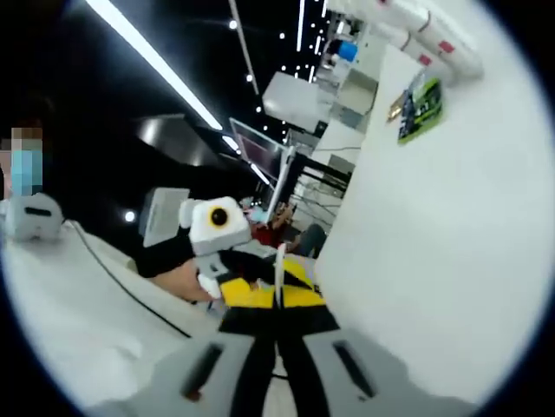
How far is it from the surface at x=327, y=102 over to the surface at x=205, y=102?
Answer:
~8.5 feet
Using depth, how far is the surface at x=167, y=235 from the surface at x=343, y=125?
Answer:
~10.5 feet
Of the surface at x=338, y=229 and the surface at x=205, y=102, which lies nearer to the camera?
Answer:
the surface at x=338, y=229
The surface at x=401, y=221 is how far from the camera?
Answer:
~0.6 feet
